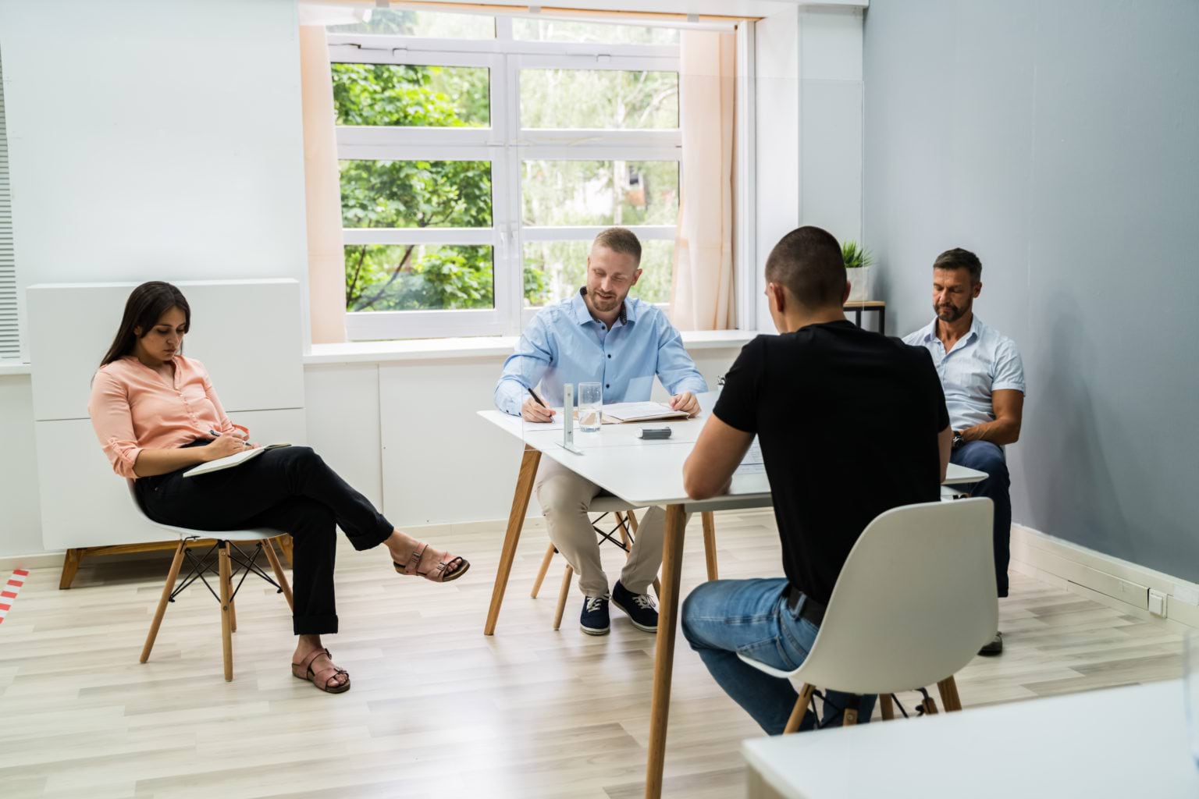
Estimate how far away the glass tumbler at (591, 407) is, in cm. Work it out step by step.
Edges: (590, 382), (590, 432)
Real span: about 14.4 cm
Span in pixels = 432 - 382 = 50 px
Focal length: about 1080 px
Depth = focal length * real span / span in pixels = 1080 * 14.4 / 50 = 311.0 cm
